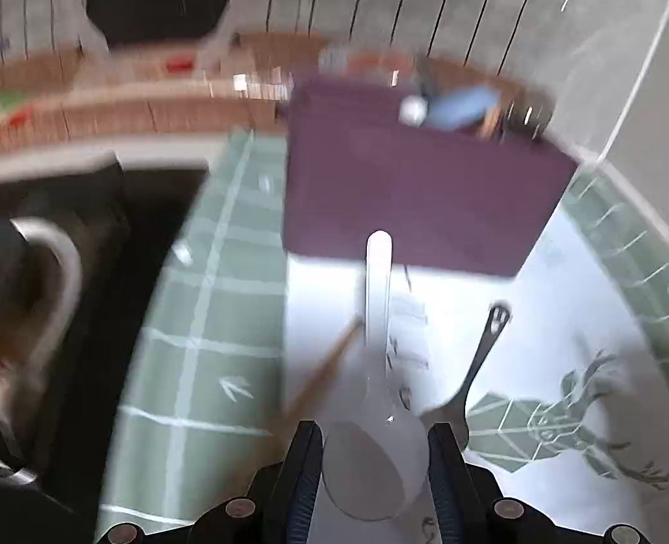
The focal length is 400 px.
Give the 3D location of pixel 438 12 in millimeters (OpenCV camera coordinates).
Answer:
(94, -264, 328)

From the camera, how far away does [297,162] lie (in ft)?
0.73

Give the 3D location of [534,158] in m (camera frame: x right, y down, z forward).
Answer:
(0.120, -0.074, 0.217)

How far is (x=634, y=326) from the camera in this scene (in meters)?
0.28

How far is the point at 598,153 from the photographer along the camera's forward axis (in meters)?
0.43

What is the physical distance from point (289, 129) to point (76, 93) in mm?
324

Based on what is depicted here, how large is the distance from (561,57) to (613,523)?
1.465 ft

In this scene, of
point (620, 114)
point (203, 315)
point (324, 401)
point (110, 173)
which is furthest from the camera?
point (620, 114)

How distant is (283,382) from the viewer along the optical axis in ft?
0.65

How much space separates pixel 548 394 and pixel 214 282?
219 millimetres

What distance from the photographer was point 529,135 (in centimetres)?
26.4

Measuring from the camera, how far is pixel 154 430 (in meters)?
0.16

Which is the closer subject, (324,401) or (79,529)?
(79,529)

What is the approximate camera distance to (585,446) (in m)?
0.19

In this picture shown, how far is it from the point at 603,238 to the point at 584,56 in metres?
0.22

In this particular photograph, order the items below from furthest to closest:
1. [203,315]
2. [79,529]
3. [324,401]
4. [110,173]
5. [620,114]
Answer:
[620,114], [110,173], [203,315], [324,401], [79,529]

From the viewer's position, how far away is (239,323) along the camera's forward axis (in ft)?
0.73

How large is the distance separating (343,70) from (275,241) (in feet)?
0.70

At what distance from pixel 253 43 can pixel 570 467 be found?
0.44 m

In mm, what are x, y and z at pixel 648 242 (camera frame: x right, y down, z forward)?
(333, -45, 330)

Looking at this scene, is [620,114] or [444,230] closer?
[444,230]

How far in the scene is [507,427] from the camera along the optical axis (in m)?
0.19

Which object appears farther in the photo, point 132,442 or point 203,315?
point 203,315
